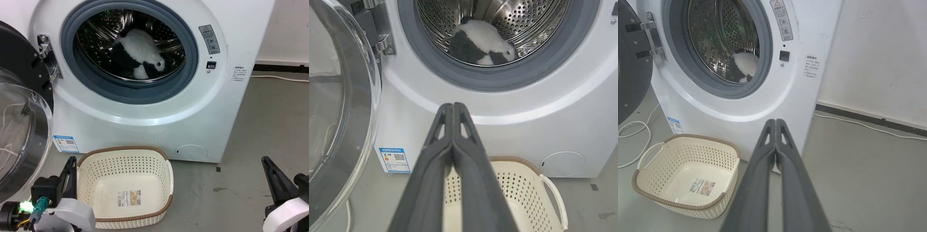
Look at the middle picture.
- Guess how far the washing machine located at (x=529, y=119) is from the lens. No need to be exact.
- 50 centimetres
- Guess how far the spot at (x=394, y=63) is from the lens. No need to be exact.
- 45 centimetres
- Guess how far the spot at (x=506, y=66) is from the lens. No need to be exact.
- 49 centimetres
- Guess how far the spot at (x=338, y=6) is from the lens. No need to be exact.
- 20 centimetres
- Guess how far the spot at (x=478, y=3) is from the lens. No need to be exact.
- 71 centimetres
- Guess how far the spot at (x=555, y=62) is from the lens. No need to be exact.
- 43 centimetres
